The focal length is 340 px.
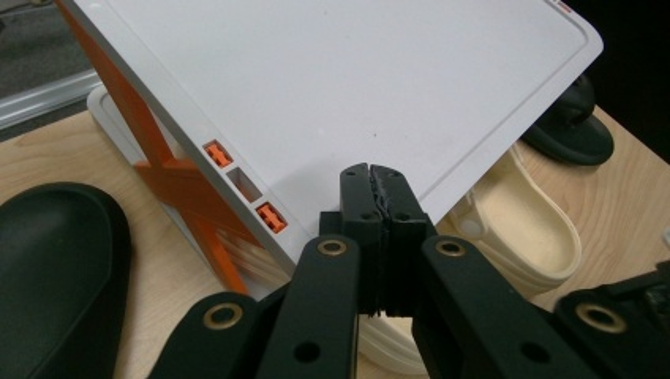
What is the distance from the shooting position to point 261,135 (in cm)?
11.8

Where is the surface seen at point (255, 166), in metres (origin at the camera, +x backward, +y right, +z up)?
(-0.112, -0.026, 0.007)

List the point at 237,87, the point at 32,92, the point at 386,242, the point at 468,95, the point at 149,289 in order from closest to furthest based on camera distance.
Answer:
the point at 386,242 → the point at 237,87 → the point at 468,95 → the point at 149,289 → the point at 32,92

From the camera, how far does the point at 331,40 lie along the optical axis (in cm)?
14.9

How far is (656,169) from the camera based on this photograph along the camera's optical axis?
452 mm

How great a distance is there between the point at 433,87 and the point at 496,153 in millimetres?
40

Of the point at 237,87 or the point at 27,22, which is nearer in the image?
the point at 237,87

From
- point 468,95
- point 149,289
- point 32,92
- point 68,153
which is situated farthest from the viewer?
point 32,92

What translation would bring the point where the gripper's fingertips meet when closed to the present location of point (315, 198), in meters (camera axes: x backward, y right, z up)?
(-0.001, -0.016, -0.001)

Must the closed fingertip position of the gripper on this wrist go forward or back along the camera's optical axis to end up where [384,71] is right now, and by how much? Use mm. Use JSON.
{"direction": "forward", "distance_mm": 37}

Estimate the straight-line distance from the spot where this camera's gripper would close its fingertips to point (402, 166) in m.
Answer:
0.025

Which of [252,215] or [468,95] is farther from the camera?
[468,95]

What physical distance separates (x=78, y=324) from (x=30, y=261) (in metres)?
0.056

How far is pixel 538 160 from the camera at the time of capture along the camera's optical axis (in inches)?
15.77

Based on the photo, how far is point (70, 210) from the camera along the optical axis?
0.227m

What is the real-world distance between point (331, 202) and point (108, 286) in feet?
0.580

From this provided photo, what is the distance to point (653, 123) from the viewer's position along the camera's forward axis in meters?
0.514

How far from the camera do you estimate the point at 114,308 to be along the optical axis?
0.684 ft

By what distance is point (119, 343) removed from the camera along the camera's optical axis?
212 mm

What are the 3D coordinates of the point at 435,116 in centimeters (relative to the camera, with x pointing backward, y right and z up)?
(-14.5, 4.2, 3.1)

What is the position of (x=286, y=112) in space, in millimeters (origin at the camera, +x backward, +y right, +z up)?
(-125, -18, 28)

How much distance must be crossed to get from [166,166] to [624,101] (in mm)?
665

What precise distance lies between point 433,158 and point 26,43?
145.8 cm

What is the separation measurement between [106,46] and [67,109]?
1.176 metres

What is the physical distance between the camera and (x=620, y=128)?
477mm

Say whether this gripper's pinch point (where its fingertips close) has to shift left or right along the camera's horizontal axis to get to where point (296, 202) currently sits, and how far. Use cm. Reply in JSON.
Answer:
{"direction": "left", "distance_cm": 2.2}

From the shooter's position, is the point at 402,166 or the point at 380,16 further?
the point at 380,16
